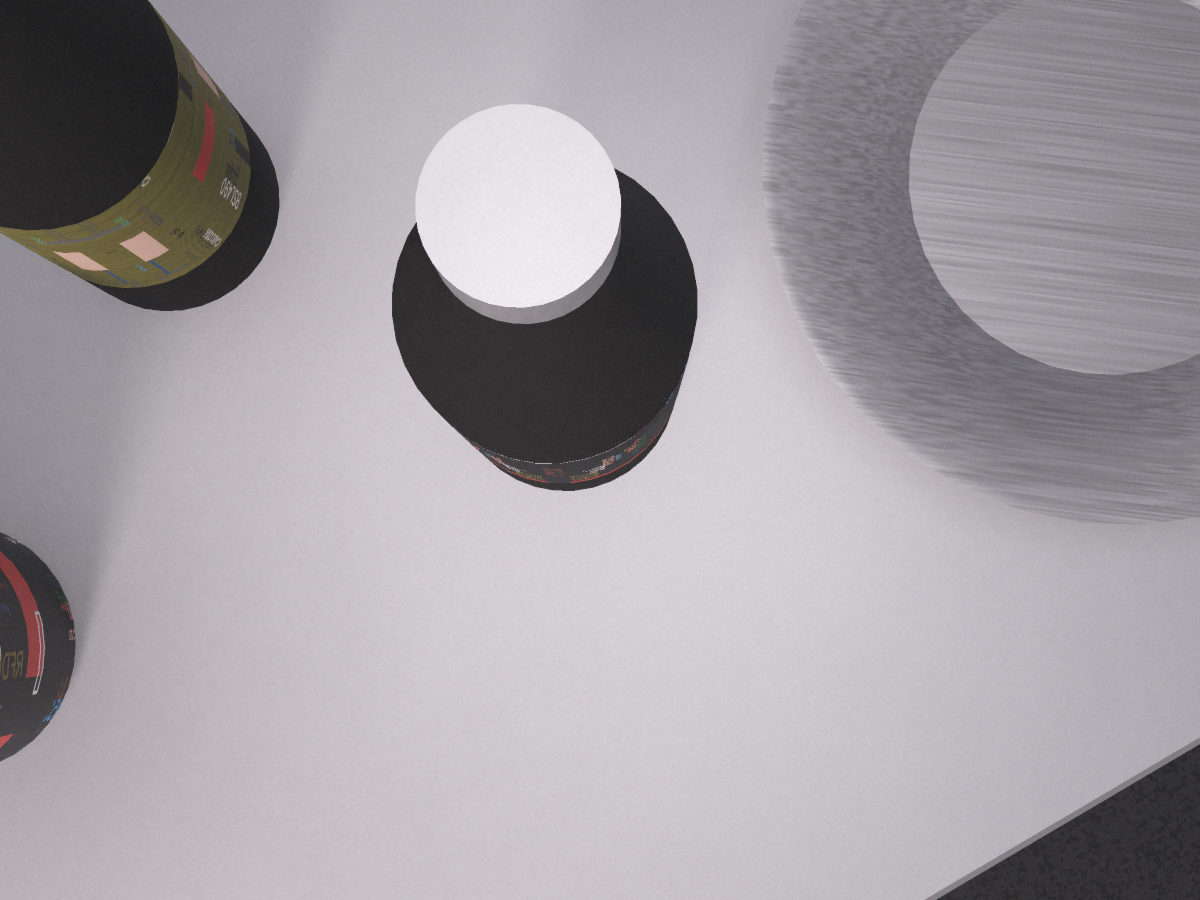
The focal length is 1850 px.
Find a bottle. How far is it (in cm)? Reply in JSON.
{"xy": [543, 299], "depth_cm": 26.8}
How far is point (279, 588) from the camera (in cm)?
49.6
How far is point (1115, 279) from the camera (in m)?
0.50
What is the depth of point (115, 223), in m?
0.40
